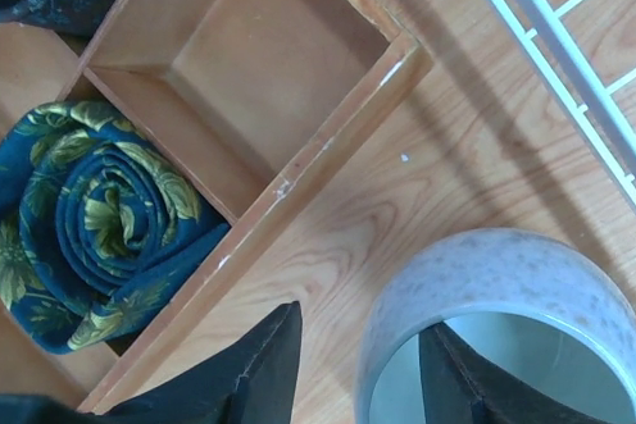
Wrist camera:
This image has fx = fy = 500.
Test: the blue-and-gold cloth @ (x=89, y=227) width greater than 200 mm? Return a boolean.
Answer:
False
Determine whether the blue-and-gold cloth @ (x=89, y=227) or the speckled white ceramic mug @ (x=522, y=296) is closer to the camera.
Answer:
speckled white ceramic mug
